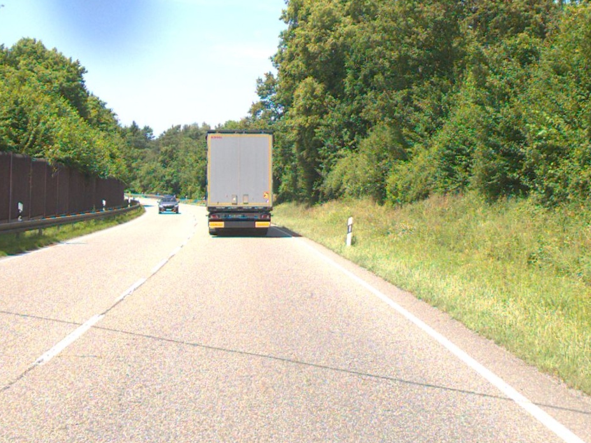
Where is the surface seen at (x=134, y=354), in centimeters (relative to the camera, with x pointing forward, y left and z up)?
(1016, 159, -125)

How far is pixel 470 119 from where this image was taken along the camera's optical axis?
3841 centimetres

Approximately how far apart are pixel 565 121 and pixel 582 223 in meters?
4.39

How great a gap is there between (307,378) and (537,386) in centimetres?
192

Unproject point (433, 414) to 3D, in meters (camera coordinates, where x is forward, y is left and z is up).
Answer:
(7.41, -0.99, -1.32)

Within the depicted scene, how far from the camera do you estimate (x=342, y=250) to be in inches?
1139

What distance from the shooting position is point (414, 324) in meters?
12.6

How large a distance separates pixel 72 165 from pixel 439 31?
21106mm

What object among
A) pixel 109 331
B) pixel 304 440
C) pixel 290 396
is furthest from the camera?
pixel 109 331

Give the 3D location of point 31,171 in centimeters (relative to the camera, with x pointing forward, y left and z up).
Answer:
(4378, 1127, 202)

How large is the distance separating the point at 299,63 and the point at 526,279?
58626 mm

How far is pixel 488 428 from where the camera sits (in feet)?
22.9

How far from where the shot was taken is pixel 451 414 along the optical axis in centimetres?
744

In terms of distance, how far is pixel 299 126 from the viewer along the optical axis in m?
75.5

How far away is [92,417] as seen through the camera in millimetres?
7286

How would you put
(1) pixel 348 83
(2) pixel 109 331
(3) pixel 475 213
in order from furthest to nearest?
(1) pixel 348 83
(3) pixel 475 213
(2) pixel 109 331

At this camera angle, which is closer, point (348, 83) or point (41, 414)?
point (41, 414)

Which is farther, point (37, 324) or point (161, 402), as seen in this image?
point (37, 324)

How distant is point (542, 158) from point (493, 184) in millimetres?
5356

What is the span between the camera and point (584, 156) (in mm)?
24738

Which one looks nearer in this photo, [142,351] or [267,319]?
[142,351]

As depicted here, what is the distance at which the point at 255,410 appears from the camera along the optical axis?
7.44 metres

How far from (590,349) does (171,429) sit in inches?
170
